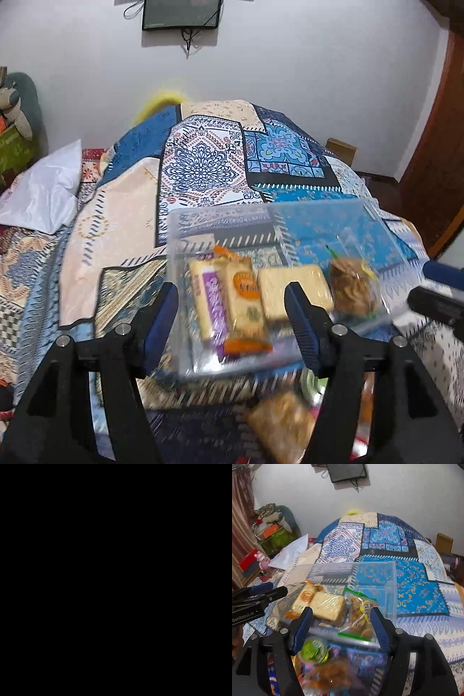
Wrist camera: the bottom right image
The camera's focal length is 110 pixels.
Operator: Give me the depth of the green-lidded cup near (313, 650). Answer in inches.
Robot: I'd estimate 6.2 in.
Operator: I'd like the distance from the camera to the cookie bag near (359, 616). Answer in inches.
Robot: 6.8 in from the camera.
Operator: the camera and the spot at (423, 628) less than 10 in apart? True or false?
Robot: True
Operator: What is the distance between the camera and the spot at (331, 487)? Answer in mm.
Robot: It's about 944 mm away.
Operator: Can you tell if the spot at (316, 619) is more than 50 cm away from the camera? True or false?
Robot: False
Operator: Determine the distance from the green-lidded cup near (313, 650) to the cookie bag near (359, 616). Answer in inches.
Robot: About 3.9 in.
